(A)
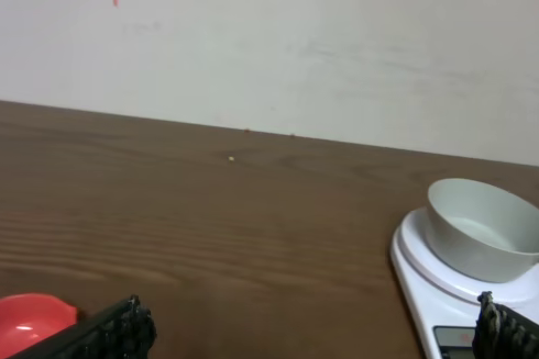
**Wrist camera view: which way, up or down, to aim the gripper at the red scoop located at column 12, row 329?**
down

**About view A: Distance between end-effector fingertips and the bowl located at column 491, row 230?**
0.338 metres

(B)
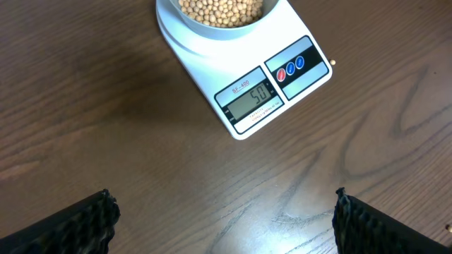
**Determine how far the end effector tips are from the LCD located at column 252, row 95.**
0.190 metres

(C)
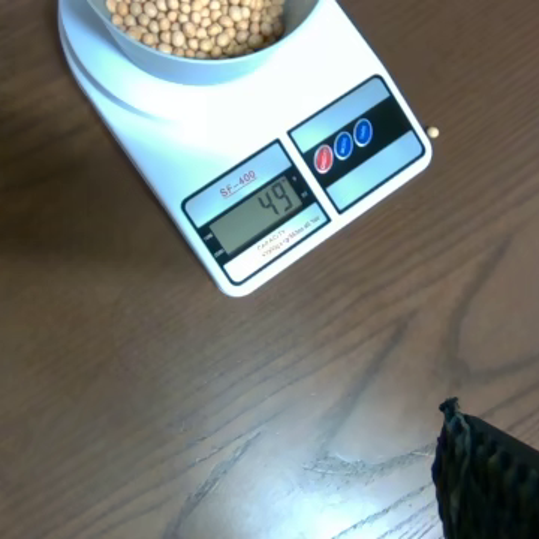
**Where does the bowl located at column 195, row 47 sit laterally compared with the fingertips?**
0.007 metres left

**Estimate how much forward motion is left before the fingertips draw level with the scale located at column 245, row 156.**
0.197 metres

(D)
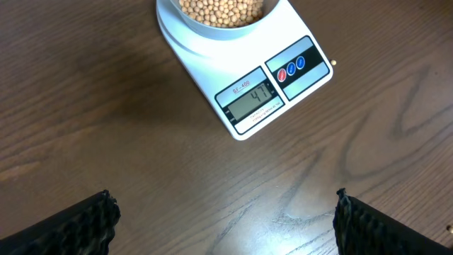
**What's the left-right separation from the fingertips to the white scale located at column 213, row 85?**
0.017 metres left

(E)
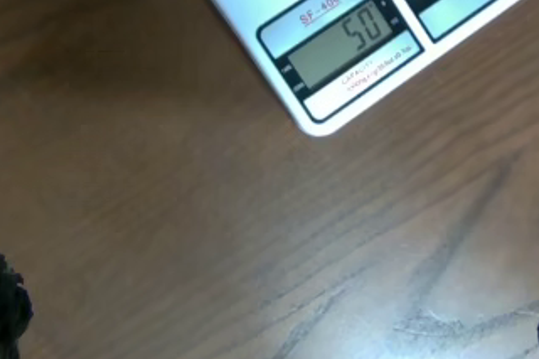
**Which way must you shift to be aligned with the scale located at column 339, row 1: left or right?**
right

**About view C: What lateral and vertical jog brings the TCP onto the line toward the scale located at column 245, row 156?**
0.019 metres right and 0.011 metres up

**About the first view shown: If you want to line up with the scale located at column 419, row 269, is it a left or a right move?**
right

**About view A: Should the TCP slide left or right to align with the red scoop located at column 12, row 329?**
left

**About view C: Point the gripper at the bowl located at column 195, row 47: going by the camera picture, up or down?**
up

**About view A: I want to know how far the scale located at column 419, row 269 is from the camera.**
0.325 metres

